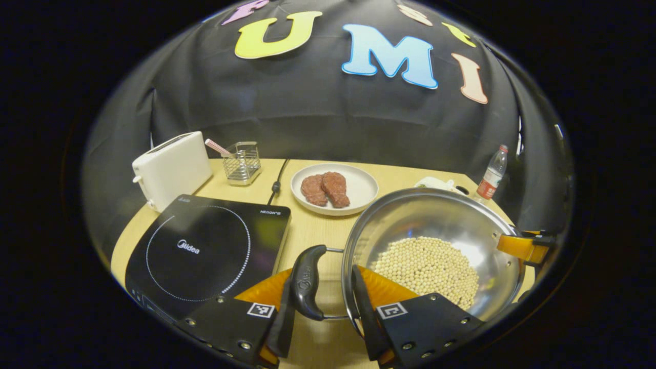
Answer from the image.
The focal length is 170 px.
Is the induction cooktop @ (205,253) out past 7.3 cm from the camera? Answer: Yes.
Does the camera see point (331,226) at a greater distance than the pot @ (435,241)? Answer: Yes.
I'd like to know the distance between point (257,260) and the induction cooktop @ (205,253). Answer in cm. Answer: Somewhere around 8.3 cm.
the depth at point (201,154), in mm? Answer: It's roughly 375 mm from the lens.
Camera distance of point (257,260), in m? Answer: I'd estimate 0.175 m.
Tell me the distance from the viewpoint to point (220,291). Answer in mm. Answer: About 122 mm from the camera.
